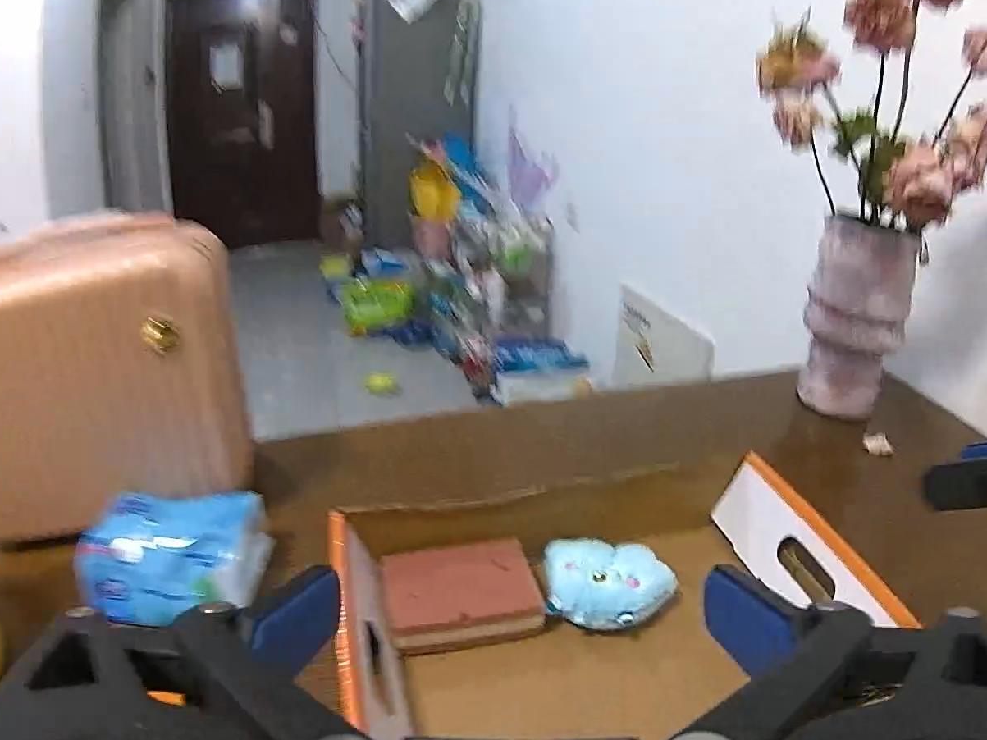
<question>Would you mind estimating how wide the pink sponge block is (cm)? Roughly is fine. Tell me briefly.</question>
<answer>Somewhere near 10 centimeters.</answer>
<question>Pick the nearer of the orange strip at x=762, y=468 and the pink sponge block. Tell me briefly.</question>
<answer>The pink sponge block sits closer.</answer>
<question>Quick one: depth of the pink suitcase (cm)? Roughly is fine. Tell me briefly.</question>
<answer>Somewhere near 37 centimeters.</answer>
